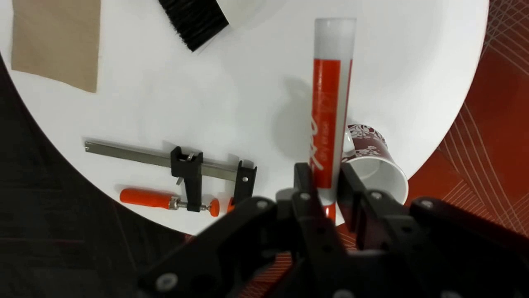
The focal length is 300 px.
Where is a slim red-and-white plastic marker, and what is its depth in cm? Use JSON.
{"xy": [335, 30], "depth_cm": 11.8}
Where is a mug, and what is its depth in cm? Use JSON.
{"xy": [366, 153], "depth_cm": 32.5}
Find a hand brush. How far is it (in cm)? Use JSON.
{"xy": [199, 17], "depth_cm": 34.1}
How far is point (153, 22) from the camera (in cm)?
36.4
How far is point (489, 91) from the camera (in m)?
0.651
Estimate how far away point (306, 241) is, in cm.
9.1
